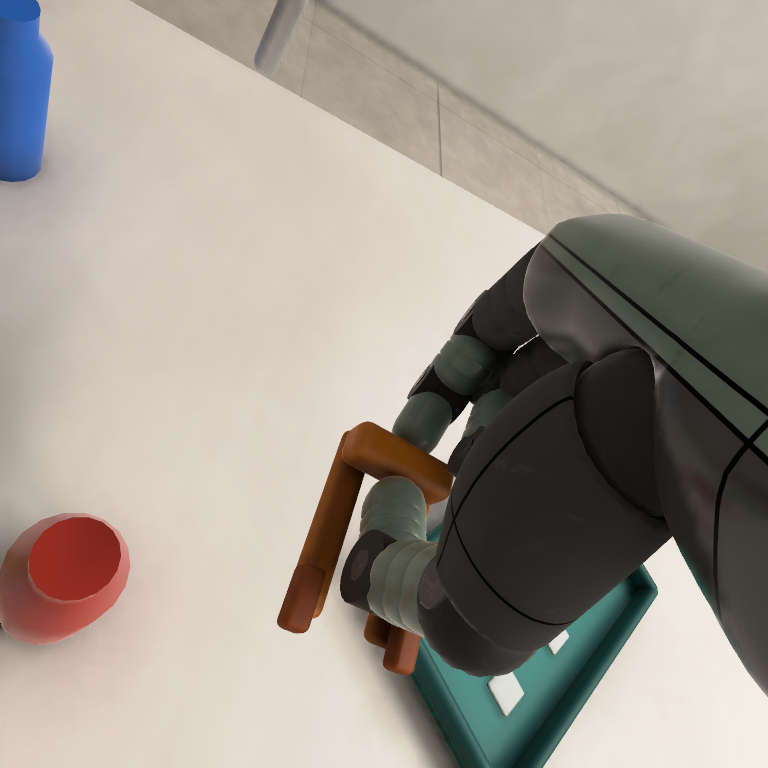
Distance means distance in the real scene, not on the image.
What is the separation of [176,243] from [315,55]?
2.026m

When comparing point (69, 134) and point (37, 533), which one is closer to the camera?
point (37, 533)

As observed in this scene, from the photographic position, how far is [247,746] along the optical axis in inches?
10.50

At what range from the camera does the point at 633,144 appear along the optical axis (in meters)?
2.745

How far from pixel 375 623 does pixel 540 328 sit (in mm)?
103

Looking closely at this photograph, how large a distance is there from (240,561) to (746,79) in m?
3.083

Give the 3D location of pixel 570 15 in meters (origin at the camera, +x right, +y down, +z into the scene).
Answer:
(0.753, -1.487, 2.241)

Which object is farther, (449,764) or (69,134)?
(69,134)

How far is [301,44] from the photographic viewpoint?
203.0 cm

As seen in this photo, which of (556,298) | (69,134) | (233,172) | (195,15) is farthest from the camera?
(195,15)

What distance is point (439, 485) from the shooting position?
0.188m

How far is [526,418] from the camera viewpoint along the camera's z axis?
96 millimetres

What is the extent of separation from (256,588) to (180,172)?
11.19 inches

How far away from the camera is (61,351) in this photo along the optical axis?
29.6cm

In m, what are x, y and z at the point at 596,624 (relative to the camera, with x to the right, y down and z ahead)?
(0.157, 0.178, 0.411)

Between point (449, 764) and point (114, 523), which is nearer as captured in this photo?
point (114, 523)

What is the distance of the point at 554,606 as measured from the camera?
10.0cm

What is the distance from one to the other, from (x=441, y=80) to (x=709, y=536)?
2791 millimetres

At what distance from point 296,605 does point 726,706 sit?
491 mm

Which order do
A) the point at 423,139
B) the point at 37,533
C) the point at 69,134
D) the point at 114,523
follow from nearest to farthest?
the point at 37,533
the point at 114,523
the point at 69,134
the point at 423,139

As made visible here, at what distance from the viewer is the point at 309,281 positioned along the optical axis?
0.413 meters

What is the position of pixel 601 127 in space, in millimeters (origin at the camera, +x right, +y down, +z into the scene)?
(1045, -1233, 2669)

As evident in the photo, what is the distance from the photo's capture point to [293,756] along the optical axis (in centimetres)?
27.6
